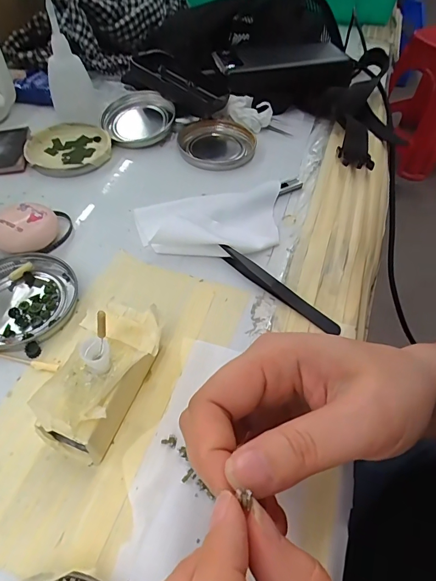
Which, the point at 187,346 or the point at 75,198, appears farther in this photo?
the point at 75,198

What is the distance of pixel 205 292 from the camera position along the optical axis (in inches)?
11.02

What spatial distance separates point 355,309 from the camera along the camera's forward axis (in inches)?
10.78

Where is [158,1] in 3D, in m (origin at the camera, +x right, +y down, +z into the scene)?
(-0.078, -0.379, 0.504)

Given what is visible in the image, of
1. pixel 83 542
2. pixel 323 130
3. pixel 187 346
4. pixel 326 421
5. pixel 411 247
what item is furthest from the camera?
pixel 411 247

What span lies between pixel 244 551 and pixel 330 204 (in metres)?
0.286

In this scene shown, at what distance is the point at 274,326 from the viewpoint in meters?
0.264

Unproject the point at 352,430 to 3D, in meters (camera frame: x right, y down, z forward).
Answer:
(0.049, 0.051, 0.140)

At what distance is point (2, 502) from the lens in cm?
19.4

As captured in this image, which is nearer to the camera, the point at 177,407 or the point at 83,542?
the point at 83,542

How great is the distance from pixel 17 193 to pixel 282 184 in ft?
0.783

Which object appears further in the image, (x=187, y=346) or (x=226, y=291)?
(x=226, y=291)

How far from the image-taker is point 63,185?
0.349 m

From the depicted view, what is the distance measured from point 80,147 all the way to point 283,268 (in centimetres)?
24.6

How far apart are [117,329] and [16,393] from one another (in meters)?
0.075

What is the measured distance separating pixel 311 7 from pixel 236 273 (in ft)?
1.307

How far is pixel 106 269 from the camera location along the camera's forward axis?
290 millimetres

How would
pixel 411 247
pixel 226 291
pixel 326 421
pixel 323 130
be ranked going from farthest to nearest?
1. pixel 411 247
2. pixel 323 130
3. pixel 226 291
4. pixel 326 421

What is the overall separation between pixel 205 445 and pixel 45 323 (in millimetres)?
165

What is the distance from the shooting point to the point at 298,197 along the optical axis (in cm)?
35.1

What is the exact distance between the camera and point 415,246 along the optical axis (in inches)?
64.18

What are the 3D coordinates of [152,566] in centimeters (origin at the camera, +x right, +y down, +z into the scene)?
(-3.1, 12.9, 17.9)

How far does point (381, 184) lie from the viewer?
359 mm
